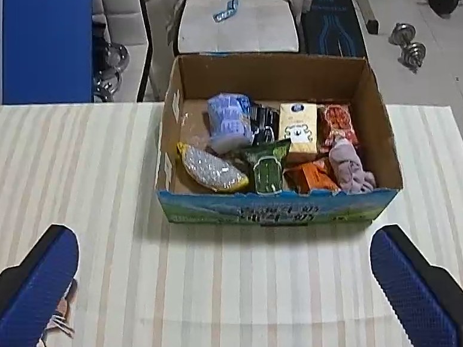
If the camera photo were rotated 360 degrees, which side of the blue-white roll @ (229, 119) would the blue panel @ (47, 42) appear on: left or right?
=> left
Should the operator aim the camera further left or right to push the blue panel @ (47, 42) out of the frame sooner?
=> right
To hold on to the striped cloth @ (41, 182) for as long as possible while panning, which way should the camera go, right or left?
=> left
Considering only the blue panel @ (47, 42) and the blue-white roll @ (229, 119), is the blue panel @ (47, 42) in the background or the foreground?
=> the background
